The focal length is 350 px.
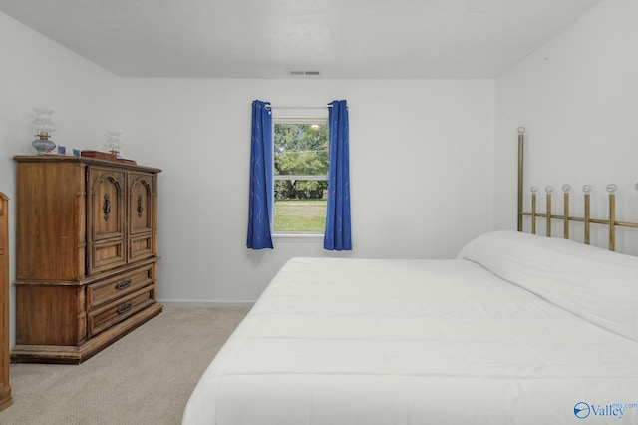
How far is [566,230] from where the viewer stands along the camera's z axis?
2.48 metres

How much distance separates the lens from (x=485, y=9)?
93.7 inches

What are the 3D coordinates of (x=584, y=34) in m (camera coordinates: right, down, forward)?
(1.82, -1.22, 2.42)

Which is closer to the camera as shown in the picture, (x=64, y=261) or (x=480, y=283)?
(x=480, y=283)

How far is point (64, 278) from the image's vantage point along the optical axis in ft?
8.19

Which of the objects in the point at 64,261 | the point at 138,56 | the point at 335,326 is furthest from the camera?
the point at 138,56

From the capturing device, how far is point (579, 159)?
2.49 metres

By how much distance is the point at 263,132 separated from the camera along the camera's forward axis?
3713mm

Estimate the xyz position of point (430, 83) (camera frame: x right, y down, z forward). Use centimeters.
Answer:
(118, -137, 375)

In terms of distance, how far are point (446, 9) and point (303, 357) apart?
242 cm

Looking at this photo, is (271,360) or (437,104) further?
(437,104)

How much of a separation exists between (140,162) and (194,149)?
2.00 feet

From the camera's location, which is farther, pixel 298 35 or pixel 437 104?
pixel 437 104

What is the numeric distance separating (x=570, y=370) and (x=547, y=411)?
0.18 meters

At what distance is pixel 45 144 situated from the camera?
8.44 feet

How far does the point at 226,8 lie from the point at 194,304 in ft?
9.40

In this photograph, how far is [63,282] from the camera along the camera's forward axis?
8.14ft

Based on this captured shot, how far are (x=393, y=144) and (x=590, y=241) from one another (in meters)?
1.98

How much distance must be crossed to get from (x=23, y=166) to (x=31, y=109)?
0.51 meters

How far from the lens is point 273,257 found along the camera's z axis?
3.85 m

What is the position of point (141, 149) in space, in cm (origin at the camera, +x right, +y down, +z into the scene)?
(-192, -68, 380)

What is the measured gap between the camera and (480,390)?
94 cm

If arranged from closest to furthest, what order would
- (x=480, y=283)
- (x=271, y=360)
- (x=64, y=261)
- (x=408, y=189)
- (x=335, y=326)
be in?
(x=271, y=360)
(x=335, y=326)
(x=480, y=283)
(x=64, y=261)
(x=408, y=189)
